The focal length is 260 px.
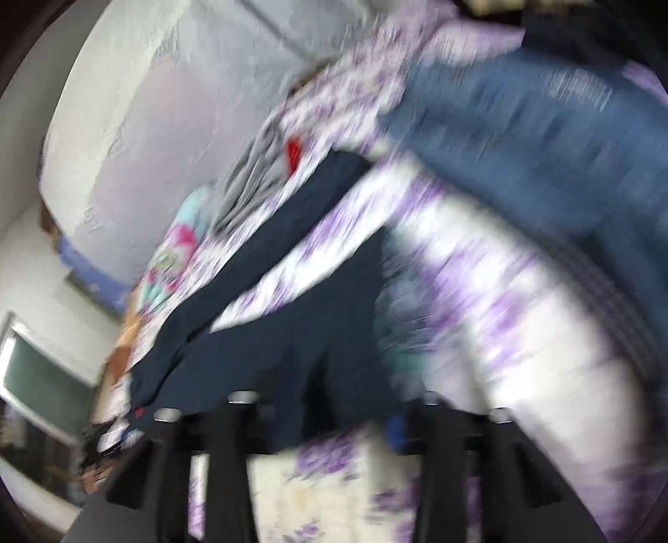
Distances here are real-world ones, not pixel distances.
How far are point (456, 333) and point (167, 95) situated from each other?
3.393 feet

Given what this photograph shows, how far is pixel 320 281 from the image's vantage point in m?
0.195

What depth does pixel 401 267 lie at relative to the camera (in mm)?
150

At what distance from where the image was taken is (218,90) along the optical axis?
0.573m

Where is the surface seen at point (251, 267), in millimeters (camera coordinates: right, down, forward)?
(-103, -22, 303)

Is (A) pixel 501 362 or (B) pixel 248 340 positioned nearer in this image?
(A) pixel 501 362

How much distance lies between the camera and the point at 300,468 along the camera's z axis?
11.7 centimetres

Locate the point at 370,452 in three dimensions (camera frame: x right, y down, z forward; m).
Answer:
(0.016, 0.077, 0.100)

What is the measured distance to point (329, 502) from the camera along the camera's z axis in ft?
0.309

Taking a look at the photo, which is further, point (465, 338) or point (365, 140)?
point (365, 140)

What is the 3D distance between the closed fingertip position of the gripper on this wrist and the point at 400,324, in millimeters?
36

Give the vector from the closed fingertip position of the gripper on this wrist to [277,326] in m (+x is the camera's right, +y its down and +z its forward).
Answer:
(-0.048, -0.004, 0.072)

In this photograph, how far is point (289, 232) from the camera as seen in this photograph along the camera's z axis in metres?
0.282

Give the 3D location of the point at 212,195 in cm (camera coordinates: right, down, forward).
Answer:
(-46.2, -33.6, 84.7)

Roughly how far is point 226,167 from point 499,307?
974mm

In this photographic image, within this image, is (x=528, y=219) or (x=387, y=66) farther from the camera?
(x=387, y=66)

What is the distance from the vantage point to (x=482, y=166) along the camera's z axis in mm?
121

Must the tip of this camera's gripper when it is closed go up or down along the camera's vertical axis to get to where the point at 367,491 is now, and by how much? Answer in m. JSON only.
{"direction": "down", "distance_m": 0.057}

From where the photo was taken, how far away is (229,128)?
0.686 m

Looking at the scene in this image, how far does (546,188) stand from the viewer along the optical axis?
0.085 meters

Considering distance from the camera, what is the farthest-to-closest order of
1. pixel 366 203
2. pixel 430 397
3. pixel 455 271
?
pixel 366 203, pixel 455 271, pixel 430 397

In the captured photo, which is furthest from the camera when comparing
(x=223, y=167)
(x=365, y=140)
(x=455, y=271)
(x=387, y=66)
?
(x=223, y=167)

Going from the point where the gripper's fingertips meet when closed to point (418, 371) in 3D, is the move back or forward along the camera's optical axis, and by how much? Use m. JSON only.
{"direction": "back", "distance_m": 0.020}

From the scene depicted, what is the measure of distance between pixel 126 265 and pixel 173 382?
123.5 cm

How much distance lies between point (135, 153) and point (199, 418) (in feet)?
3.679

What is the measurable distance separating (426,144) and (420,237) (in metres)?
0.084

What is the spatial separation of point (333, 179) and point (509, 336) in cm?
24.4
